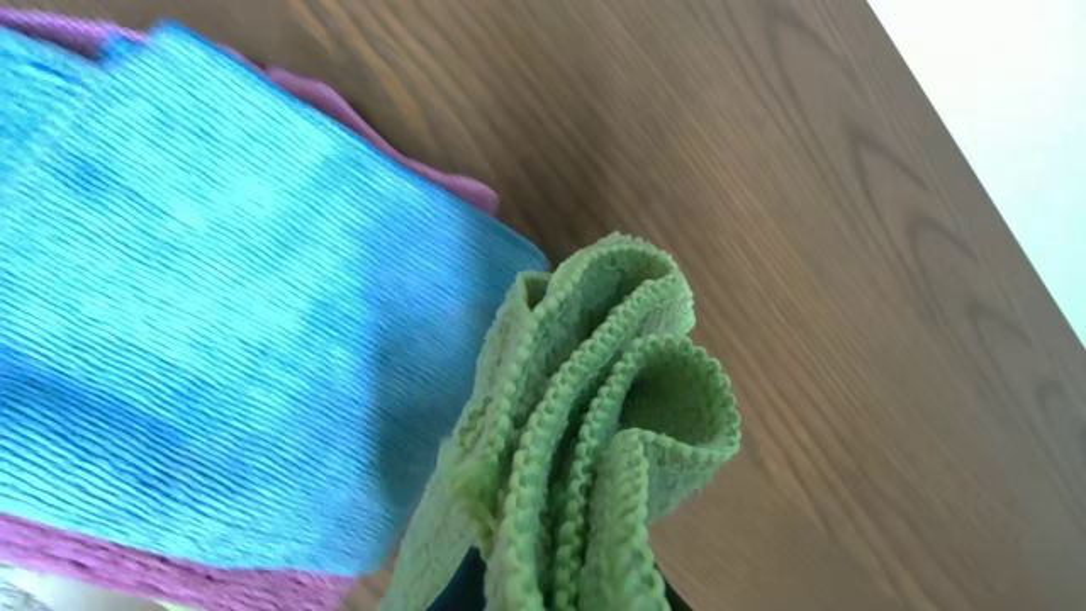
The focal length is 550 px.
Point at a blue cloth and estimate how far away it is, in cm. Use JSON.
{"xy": [255, 285], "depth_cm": 15.7}
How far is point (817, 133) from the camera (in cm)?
38.5
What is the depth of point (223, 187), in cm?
15.2
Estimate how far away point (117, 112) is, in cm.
13.9
